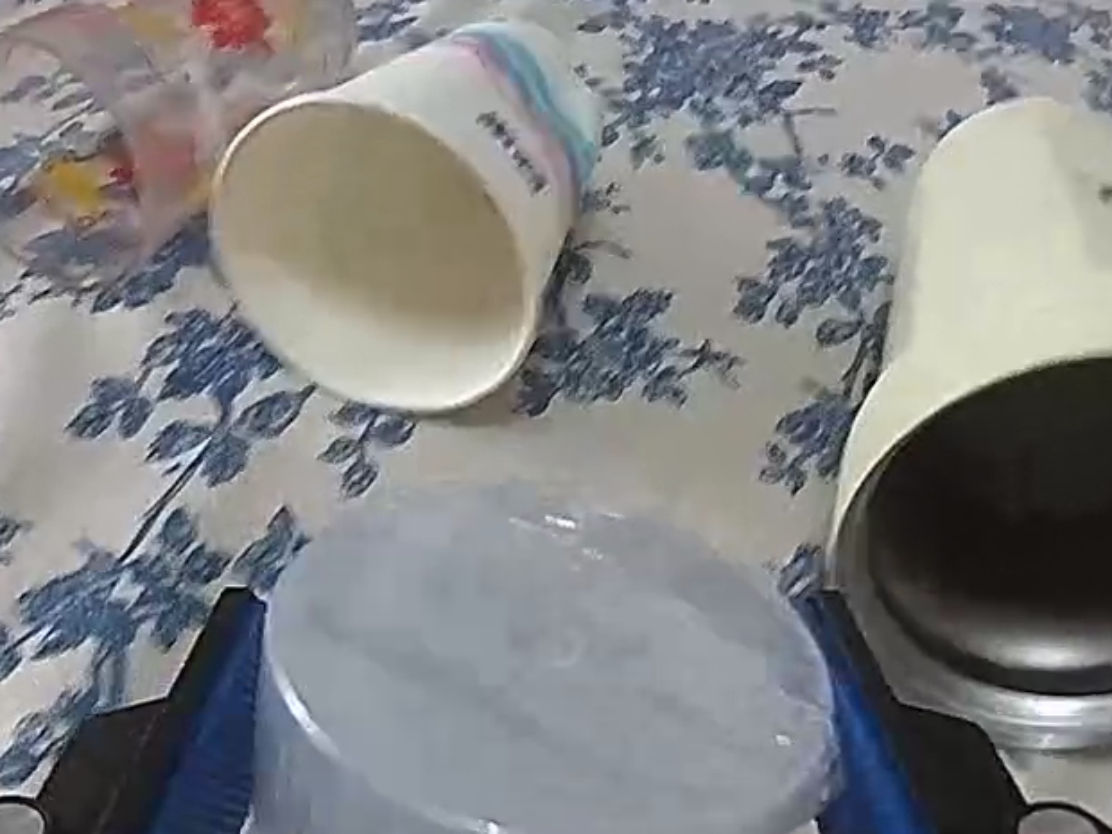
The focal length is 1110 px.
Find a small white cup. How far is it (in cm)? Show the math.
Location: (391, 216)
Opposite edges: (362, 74), (492, 391)
Apparent size = √((492 - 362)² + (391 - 74)²) = 343 px
Physical size ≈ 6.8 cm
Distance = focal length × physical size / apparent size = 1110 × 6.8 / 343 = 22.0 cm
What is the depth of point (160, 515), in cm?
20.5
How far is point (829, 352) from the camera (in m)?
0.27
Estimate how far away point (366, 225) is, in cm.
22.0
